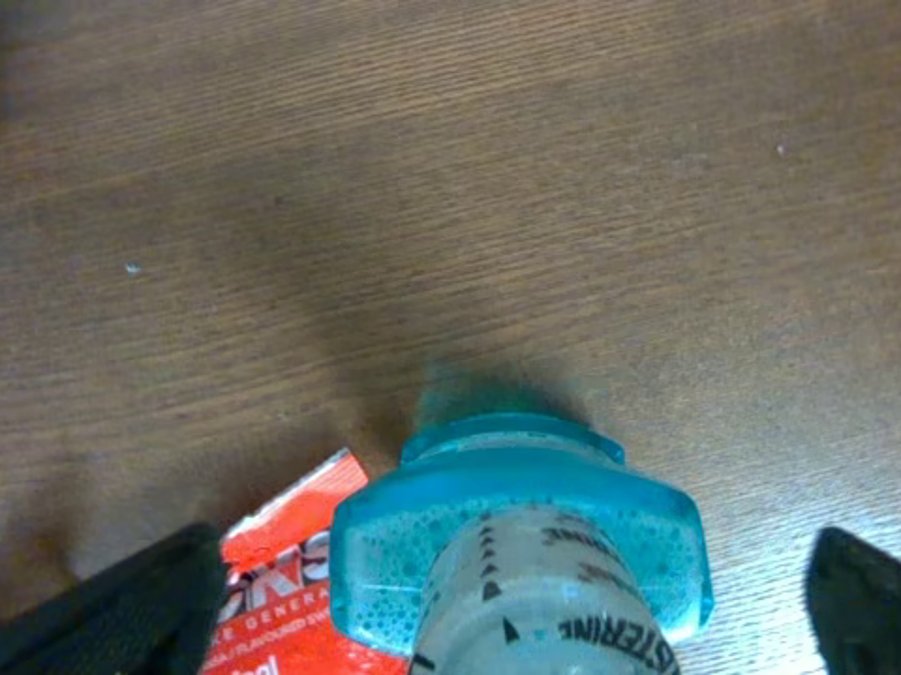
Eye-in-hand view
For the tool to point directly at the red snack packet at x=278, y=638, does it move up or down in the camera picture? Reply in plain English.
It has to go down to point at the red snack packet at x=278, y=638.
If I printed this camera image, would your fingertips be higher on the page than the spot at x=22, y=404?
No.
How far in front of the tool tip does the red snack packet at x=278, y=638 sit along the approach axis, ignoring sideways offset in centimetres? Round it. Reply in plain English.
Roughly 7 cm ahead of the tips.
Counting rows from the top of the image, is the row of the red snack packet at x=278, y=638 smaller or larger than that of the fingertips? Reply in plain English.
The row number is larger for the red snack packet at x=278, y=638.
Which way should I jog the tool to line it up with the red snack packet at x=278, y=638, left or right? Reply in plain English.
Left, as far as I can tell.
